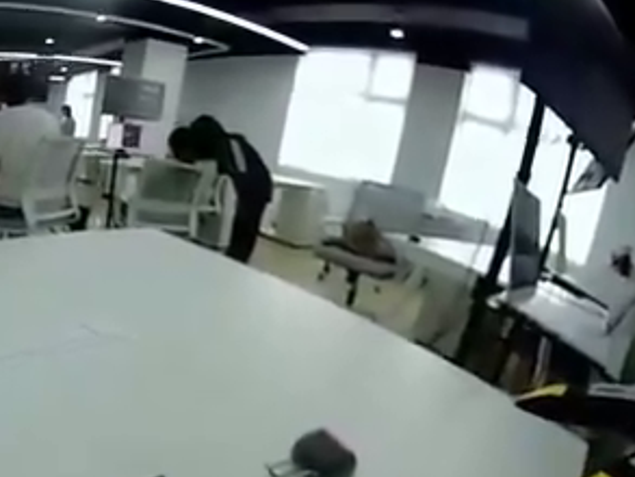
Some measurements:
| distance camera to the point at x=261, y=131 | 6131 mm |
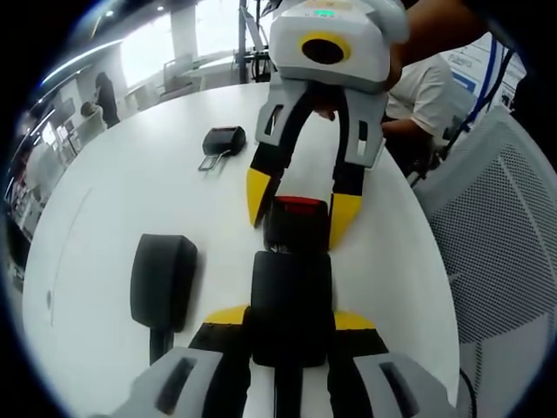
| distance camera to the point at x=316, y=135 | 260 mm |
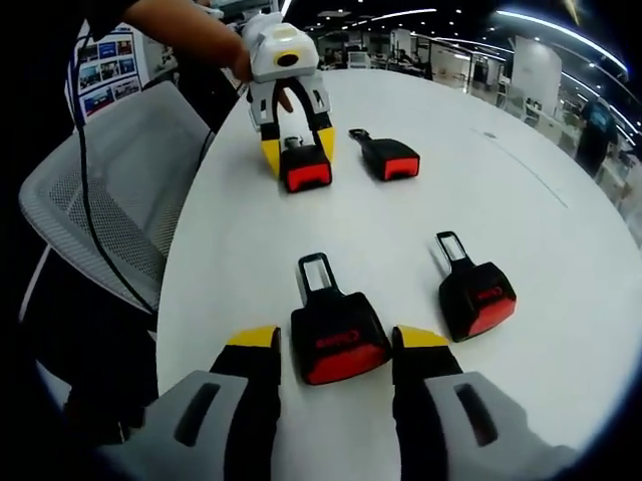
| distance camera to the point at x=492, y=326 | 104 mm |
